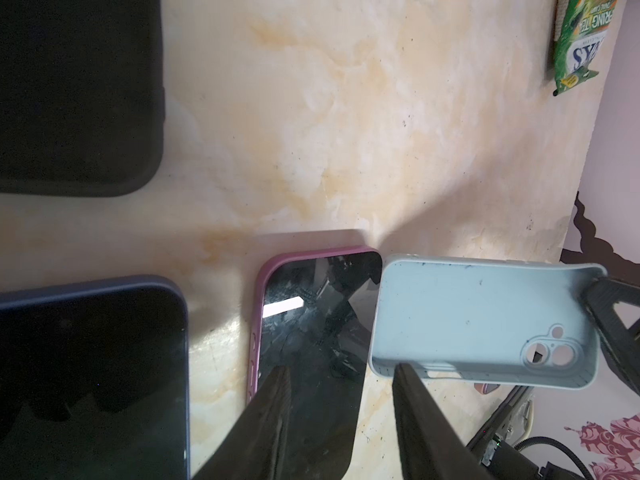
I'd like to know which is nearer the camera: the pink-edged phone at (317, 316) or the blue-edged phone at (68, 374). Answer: The blue-edged phone
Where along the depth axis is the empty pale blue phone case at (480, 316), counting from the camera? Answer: 7.0 in
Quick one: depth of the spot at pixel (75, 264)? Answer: 3.2 in
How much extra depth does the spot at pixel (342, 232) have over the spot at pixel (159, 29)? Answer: 2.5 in
